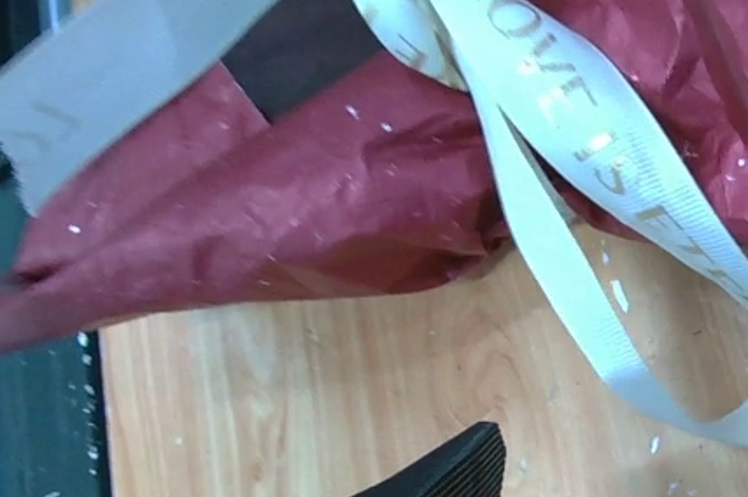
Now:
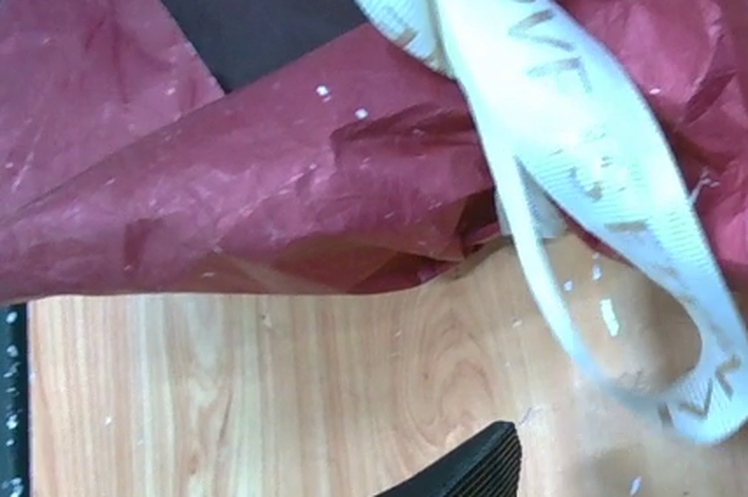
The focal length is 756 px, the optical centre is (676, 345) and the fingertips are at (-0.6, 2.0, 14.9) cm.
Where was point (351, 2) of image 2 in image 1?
[369, 34]
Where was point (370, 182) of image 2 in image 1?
[398, 186]
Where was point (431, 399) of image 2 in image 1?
[466, 389]
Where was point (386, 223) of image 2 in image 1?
[415, 221]
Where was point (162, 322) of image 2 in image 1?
[220, 348]
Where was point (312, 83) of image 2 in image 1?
[343, 105]
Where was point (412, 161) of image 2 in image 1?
[432, 165]
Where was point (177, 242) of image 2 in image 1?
[237, 254]
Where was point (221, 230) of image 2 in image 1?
[274, 240]
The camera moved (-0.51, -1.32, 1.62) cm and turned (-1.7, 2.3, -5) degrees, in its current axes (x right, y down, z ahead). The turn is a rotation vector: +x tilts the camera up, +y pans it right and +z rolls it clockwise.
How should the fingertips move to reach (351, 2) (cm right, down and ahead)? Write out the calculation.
In image 1: (369, 34)
Lens distortion: small
Without the rotation = (369, 34) rotated by (1.7, -2.3, 5) degrees = (359, -26)
Disparity in y = -26 − 2 = -28 px
Pixels from centre = -26 − 345 = -371 px
Depth = (focal length × move down − pixels from centre × move ahead) / disparity = (756 × (-1.32) − (-371) × 1.62) / (-28) = (-997.92 − (-601.02)) / (-28) = -396.9 / (-28) = 14.2 cm
Right of the camera = (x − centre x) × depth / focal length = (351 − 676) × 14.2 / 756 = -6.1 cm
Down from the camera = (y − centre y) × depth / focal length = (2 − 345) × 14.2 / 756 = -6.4 cm
From the fingertips = (right, down, depth) − fingertips = (-6.1, -6.4, 14.2) − (-0.6, 2.0, 14.9) = (-5.5, -8.4, -0.7) cm
Between the fingers? no
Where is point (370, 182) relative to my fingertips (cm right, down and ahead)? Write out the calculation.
In image 1: (398, 186)
Lens distortion: small
Without the rotation = (398, 186) rotated by (1.7, -2.3, 5) degrees = (377, 134)
Disparity in y = 134 − 182 = -48 px
Pixels from centre = 134 − 345 = -211 px
Depth = (focal length × move down − pixels from centre × move ahead) / disparity = (756 × (-1.32) − (-211) × 1.62) / (-48) = (-997.92 − (-341.82)) / (-48) = -656.1 / (-48) = 13.7 cm
Right of the camera = (x − centre x) × depth / focal length = (370 − 676) × 13.7 / 756 = -5.5 cm
Down from the camera = (y − centre y) × depth / focal length = (182 − 345) × 13.7 / 756 = -3.0 cm
From the fingertips = (right, down, depth) − fingertips = (-5.5, -3.0, 13.7) − (-0.6, 2.0, 14.9) = (-4.9, -5.0, -1.2) cm
Between the fingers? no
